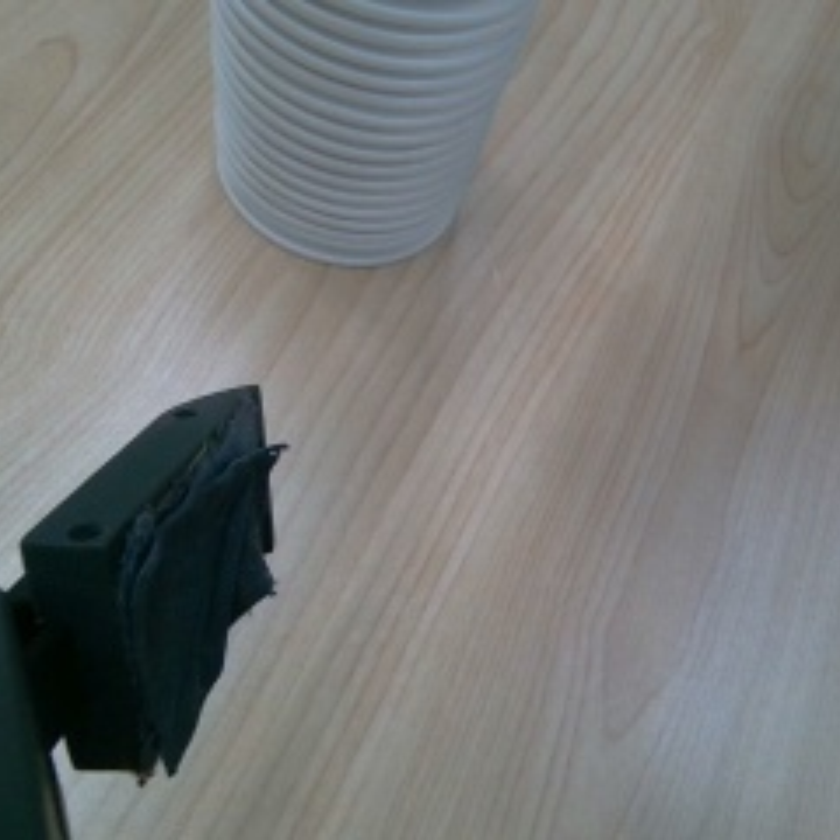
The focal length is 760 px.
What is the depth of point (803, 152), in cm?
29.4
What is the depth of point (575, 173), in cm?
25.5
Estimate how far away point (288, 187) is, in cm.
19.1
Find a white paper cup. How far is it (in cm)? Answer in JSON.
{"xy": [358, 82], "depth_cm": 15.8}
